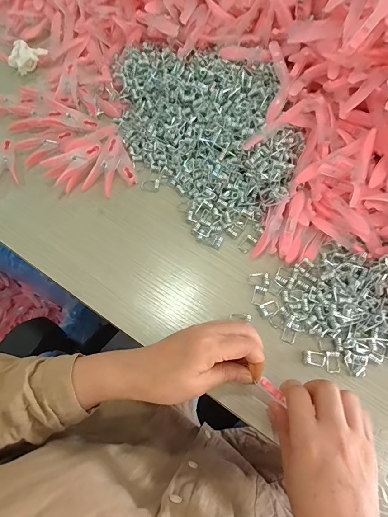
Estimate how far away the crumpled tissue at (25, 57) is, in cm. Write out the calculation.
Opposite edges: (14, 41), (47, 54)
True size: about 5.4 cm
Size in the image = sqrt((47 - 14)^2 + (54 - 41)^2) = 35 px
Focal length: about 330 px
Distance from the camera = focal length * true size / size in the image = 330 * 5.4 / 35 = 50.9 cm
